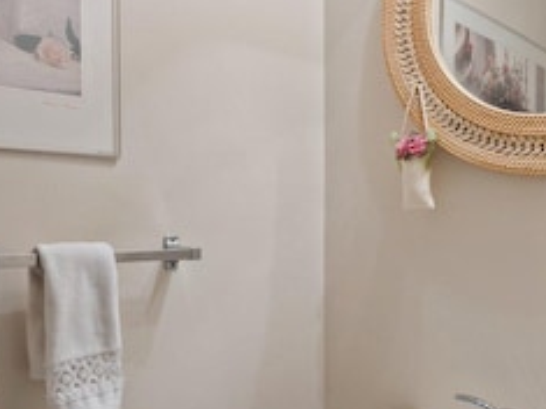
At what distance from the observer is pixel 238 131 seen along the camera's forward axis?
1.25 meters

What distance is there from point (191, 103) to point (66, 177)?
30 centimetres

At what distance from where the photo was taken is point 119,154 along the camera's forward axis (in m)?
1.05

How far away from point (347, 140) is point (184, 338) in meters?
0.59

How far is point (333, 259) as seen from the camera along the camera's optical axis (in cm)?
141

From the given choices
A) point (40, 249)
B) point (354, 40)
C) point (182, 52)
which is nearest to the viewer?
point (40, 249)

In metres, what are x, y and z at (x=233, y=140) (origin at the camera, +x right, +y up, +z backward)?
(-0.09, 0.13, -1.24)

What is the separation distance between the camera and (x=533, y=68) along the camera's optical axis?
3.67 feet

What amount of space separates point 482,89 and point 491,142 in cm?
11

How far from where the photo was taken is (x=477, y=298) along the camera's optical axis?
1170mm

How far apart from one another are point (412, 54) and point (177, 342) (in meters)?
0.75

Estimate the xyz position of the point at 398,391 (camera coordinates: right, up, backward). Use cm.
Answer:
(26, -40, -127)

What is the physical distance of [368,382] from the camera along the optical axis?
52.2 inches

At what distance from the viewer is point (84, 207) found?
1002 mm

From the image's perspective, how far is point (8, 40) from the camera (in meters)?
0.92

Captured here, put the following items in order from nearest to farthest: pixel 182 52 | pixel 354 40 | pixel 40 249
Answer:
pixel 40 249 → pixel 182 52 → pixel 354 40

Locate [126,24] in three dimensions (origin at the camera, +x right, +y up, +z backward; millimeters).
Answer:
(-269, 322, -1065)

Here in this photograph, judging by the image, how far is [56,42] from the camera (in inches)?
38.1

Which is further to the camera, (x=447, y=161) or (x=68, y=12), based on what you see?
(x=447, y=161)

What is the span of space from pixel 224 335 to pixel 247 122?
0.45m

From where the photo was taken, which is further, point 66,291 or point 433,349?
point 433,349

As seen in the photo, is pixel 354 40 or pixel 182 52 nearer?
pixel 182 52

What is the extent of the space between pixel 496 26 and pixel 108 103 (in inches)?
29.2
